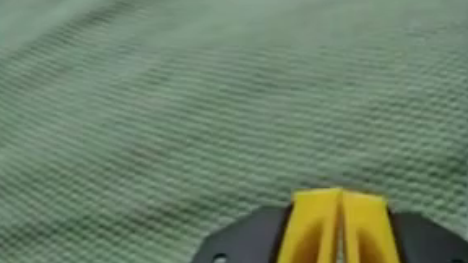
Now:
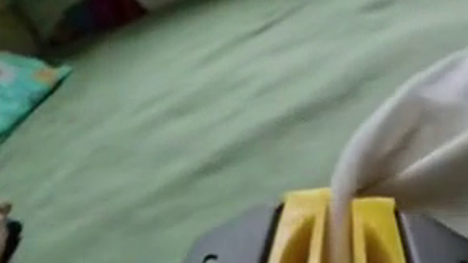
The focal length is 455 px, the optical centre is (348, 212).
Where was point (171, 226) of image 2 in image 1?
[45, 85]
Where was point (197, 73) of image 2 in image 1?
out of view
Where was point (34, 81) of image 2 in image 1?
out of view
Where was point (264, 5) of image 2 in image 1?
out of view
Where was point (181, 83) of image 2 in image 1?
out of view
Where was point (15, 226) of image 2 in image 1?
out of view
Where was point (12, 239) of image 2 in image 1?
out of view
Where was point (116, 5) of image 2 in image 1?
out of view
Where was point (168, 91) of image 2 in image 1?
out of view
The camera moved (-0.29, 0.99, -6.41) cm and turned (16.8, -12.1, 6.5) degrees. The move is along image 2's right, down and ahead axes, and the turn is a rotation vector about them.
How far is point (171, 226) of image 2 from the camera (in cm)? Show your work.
Match in image 1: (45, 85)
Lens distortion: too large to triangulate
Estimated depth ≈ 47.4 cm
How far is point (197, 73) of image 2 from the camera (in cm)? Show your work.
Match in image 1: out of view, so can't triangulate
Estimated depth ≈ 80.8 cm
